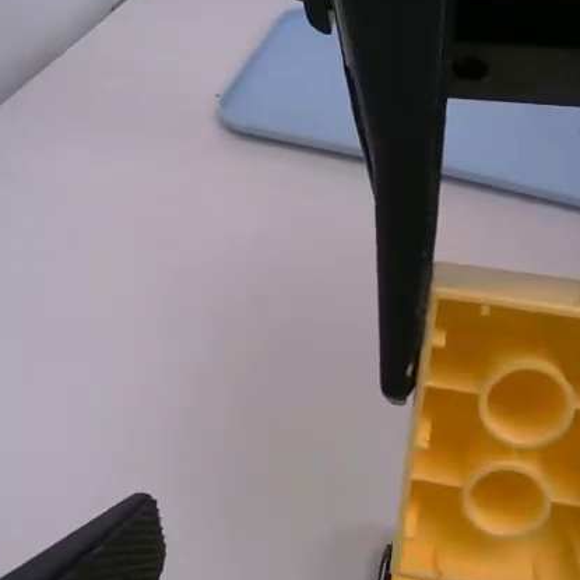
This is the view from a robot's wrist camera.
<question>The block near column 540, row 372 - right of the hand or not?</question>
<answer>Yes</answer>
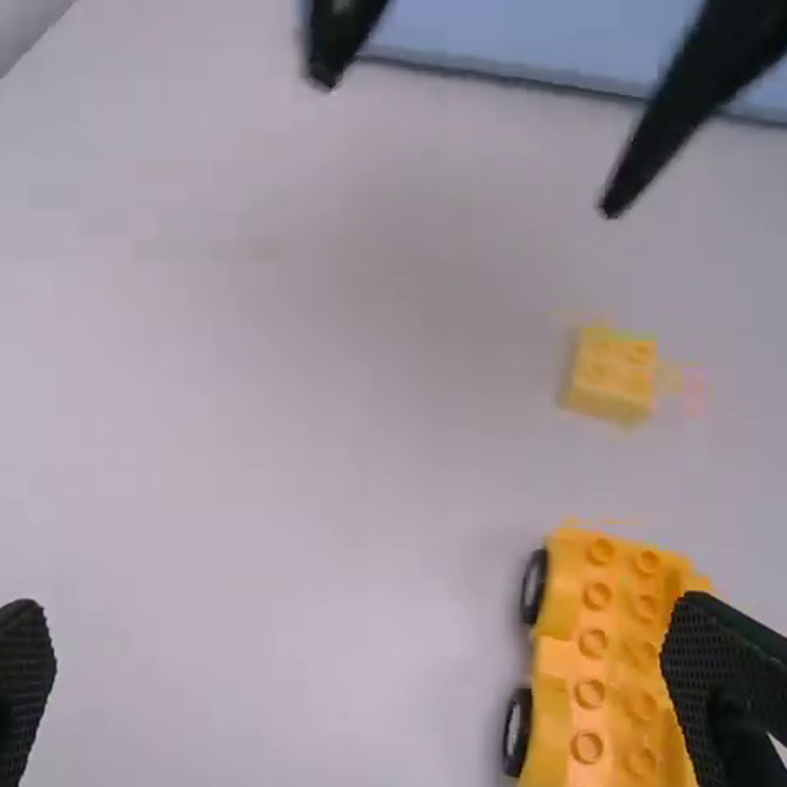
<question>The yellow block near column 607, row 730 - right of the hand or not?</question>
<answer>Yes</answer>
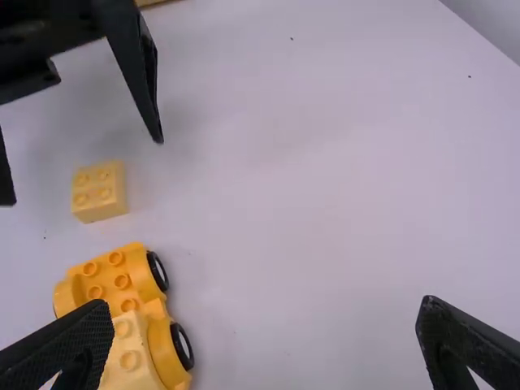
<question>The pale yellow block near column 98, row 199 - right of the hand or not?</question>
<answer>No</answer>
